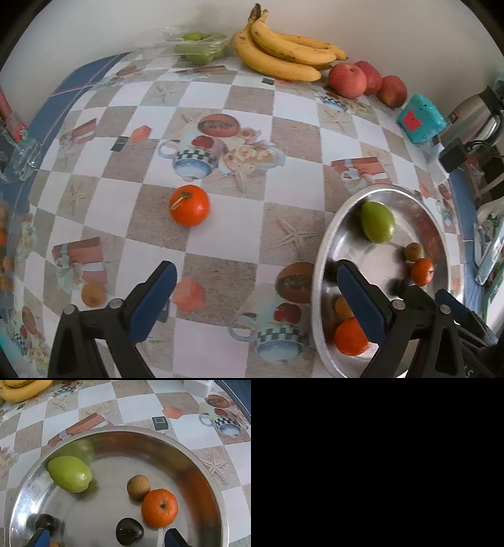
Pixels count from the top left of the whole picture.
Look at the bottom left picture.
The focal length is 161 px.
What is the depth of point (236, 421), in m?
0.182
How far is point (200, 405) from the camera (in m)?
0.207
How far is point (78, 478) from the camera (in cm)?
17.0
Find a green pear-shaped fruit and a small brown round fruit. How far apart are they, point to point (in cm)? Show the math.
Green pear-shaped fruit: at (69, 474), depth ~ 16.9 cm
Small brown round fruit: at (138, 486), depth ~ 15.8 cm
Gap across the image ~ 7.2 cm
Depth gap = 16.9 - 15.8 = 1.1 cm
Total distance = sqrt(gap across the image**2 + depth gap**2) = sqrt(7.2**2 + 1.1**2) = 7.3 cm
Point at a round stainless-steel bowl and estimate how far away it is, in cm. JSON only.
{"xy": [206, 474], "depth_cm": 13.5}
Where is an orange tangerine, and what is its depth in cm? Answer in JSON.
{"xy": [159, 508], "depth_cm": 13.9}
